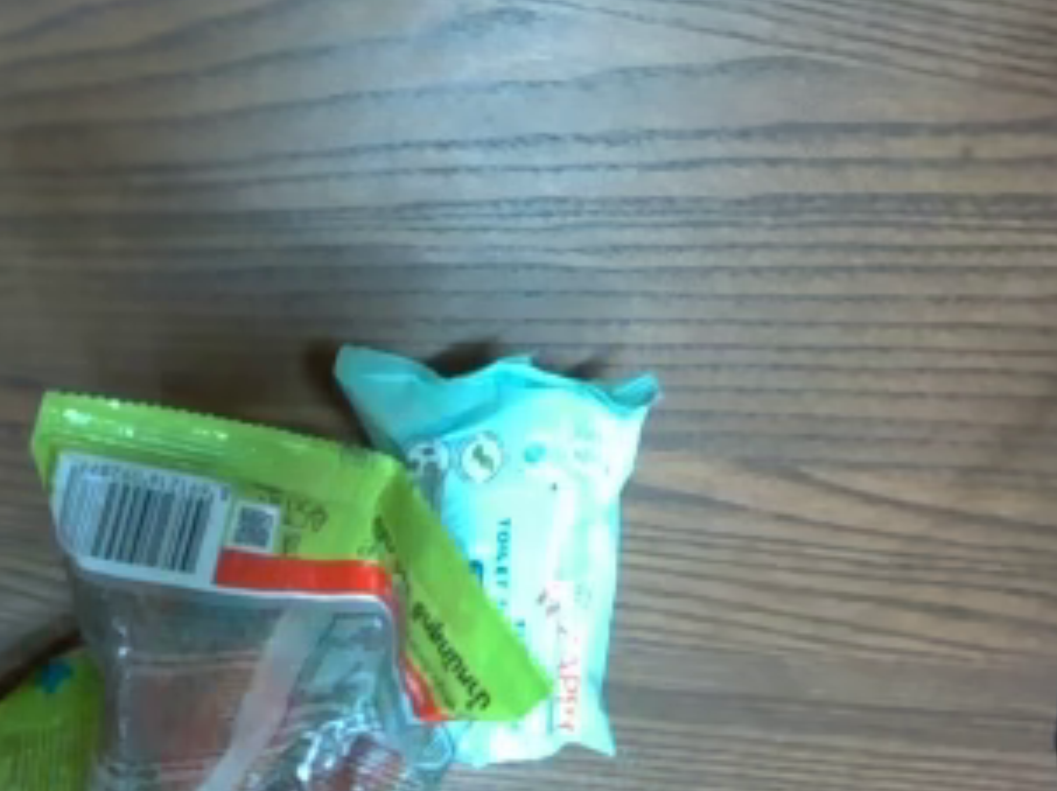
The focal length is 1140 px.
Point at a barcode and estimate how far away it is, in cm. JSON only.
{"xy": [141, 516], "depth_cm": 24.5}
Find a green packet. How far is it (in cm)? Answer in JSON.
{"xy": [295, 631], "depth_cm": 26.2}
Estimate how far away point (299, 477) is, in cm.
26.0
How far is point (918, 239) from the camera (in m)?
0.340
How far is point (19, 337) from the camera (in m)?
0.307
